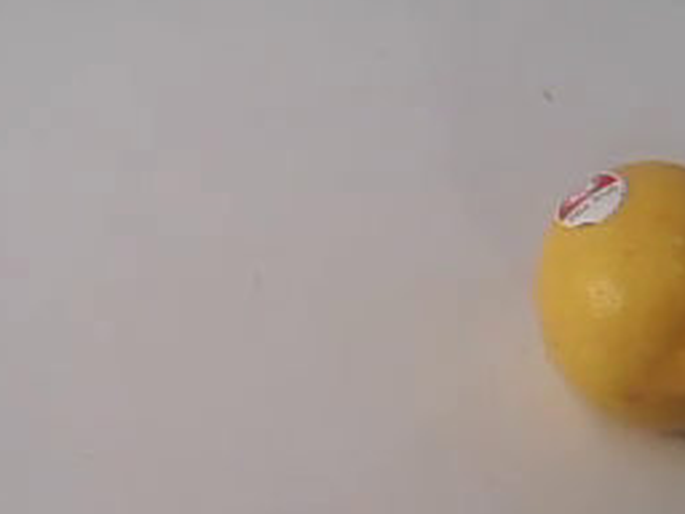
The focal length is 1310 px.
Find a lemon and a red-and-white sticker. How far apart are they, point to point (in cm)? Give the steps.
Lemon: at (664, 277), depth ≈ 26.8 cm
Red-and-white sticker: at (598, 202), depth ≈ 28.6 cm
Difference in the image plane ≈ 1.9 cm
Depth difference = 28.6 − 26.8 = 1.8 cm
Total distance = √(difference in the image plane² + depth difference²) = √(1.9² + 1.8²) = 2.6 cm
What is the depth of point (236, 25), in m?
0.44
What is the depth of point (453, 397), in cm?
30.9
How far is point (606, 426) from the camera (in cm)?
30.1
